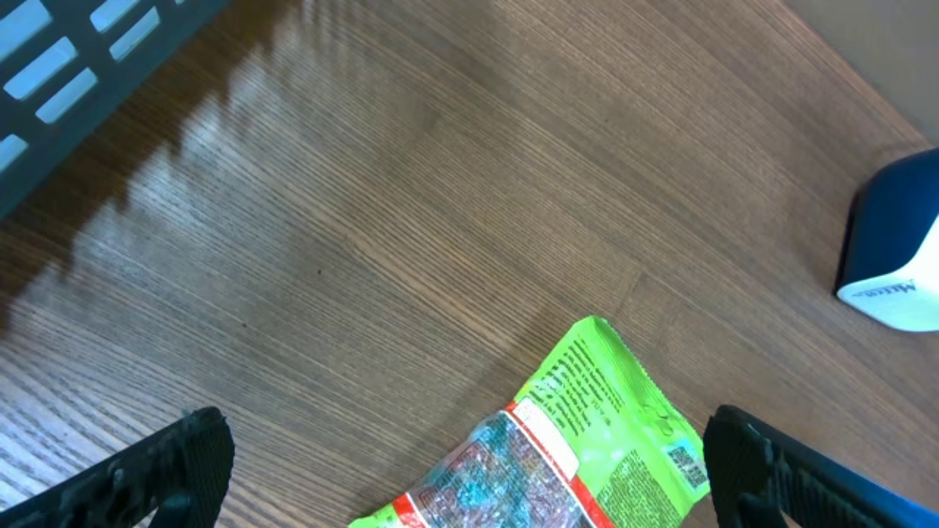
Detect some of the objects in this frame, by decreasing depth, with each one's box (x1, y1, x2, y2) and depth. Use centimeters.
- blue and white container: [836, 150, 939, 331], 32.5 cm
- green plastic packet: [351, 317, 710, 528], 26.2 cm
- dark blue basket: [0, 0, 227, 219], 17.0 cm

